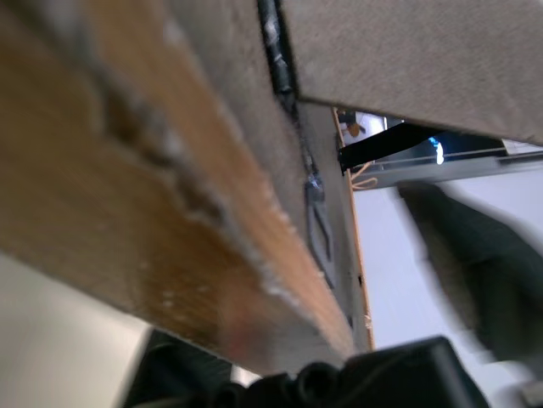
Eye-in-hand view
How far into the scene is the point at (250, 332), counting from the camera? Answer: 2.9 inches.
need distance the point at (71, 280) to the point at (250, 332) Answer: 1.5 inches.
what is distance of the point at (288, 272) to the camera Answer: 2.7 inches.
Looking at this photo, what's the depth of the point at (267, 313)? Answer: 2.7 inches.
